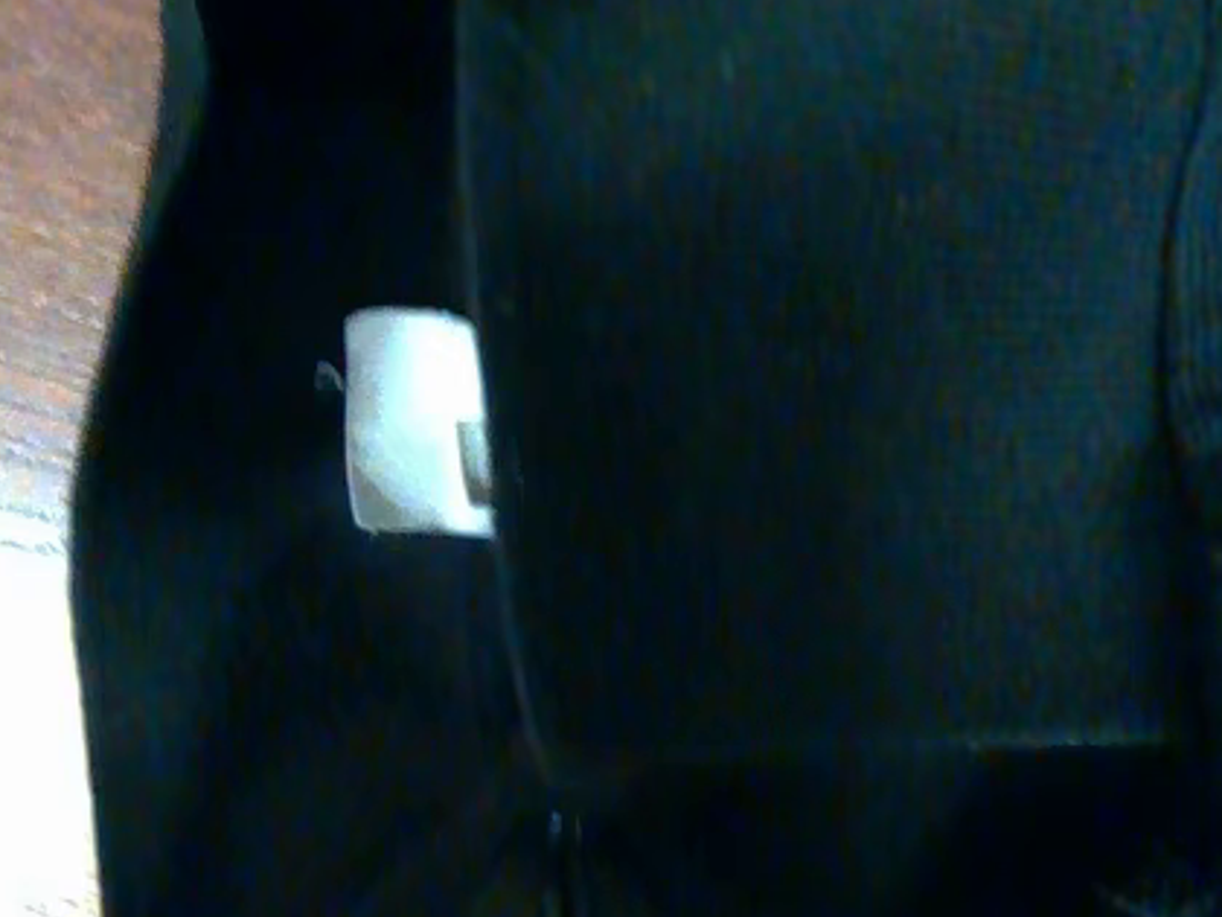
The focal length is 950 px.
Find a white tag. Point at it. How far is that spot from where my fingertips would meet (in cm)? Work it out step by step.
Where the fingertips would meet: pixel (559, 862), depth: about 9.5 cm
White tag: pixel (411, 353), depth: about 13.3 cm
Ahead = object depth - fingertip depth = 13.3 - 9.5 = 3.8 cm
Right of the fingertips: about -2.1 cm
Down from the fingertips: about -5.8 cm
Straight-line distance = sqrt(ahead^2 + right^2 + down^2) = sqrt(3.8^2 + (-2.1)^2 + (-5.8)^2) = 7.2 cm
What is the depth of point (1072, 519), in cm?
8.0
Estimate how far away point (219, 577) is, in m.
0.136
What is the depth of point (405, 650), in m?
0.146
